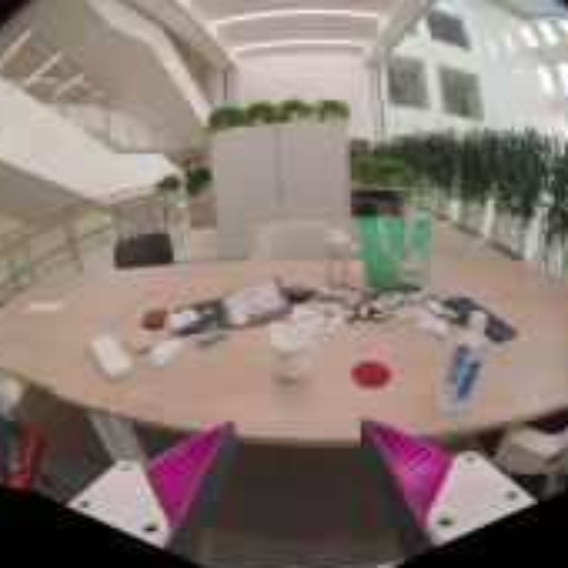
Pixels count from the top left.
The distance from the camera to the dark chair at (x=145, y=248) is 184.7 centimeters.
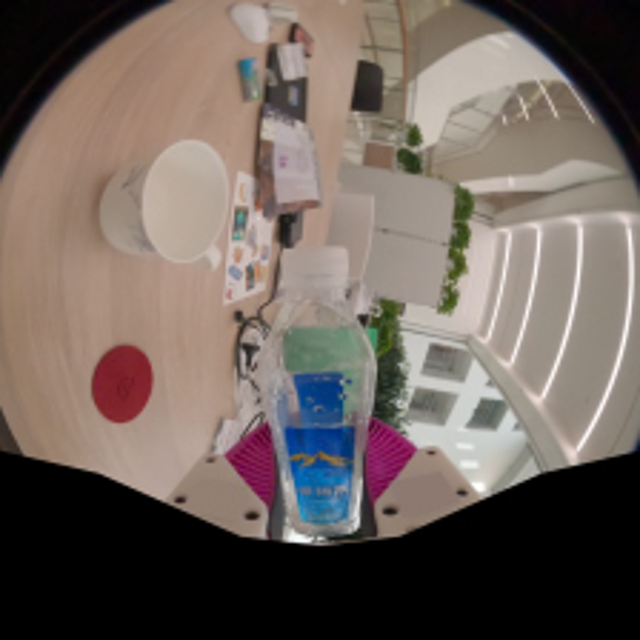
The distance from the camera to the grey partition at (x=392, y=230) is 272.1 centimeters.
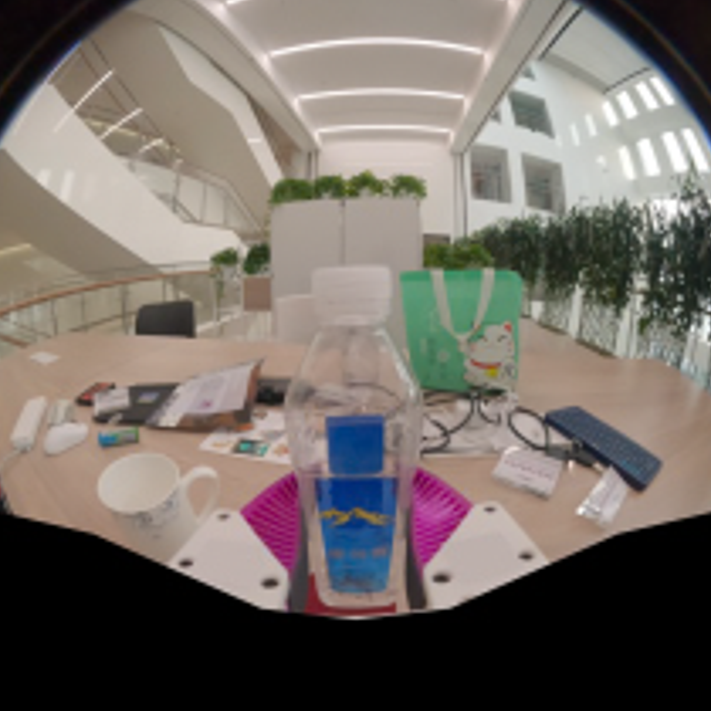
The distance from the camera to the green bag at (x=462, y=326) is 55.7 centimeters.
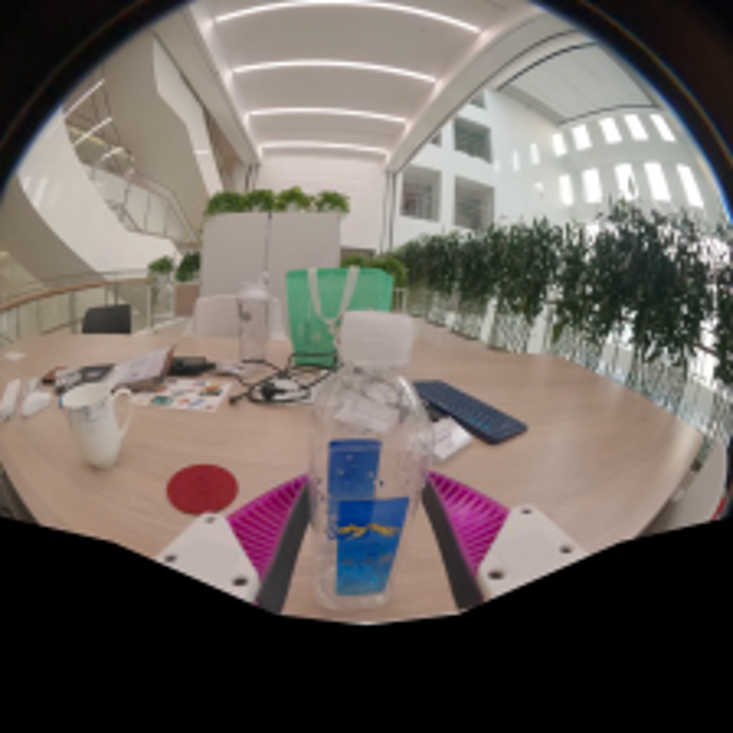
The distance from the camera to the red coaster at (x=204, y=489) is 25.9 centimeters.
